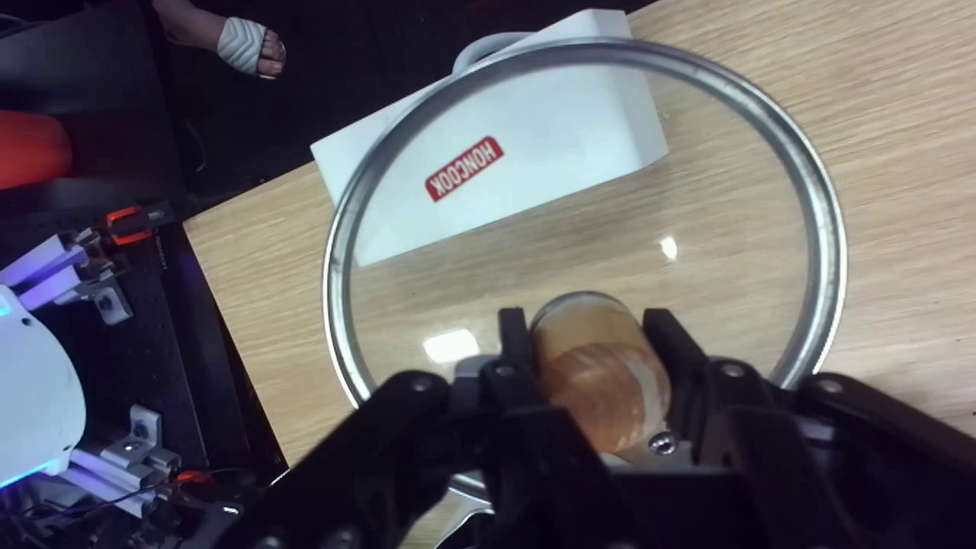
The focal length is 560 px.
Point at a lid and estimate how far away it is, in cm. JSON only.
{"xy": [598, 168], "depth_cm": 26.0}
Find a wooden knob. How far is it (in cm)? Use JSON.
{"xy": [605, 380], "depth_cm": 13.3}
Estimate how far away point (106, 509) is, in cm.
56.2
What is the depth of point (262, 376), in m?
0.450
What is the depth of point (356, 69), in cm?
114.9
